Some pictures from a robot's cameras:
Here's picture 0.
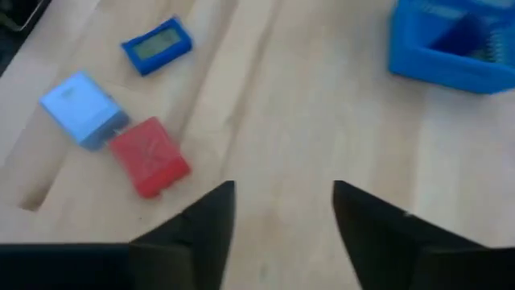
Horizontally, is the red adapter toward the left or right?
Left
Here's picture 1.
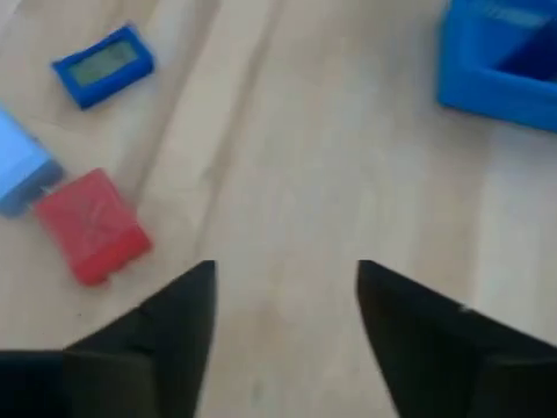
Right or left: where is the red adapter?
Left
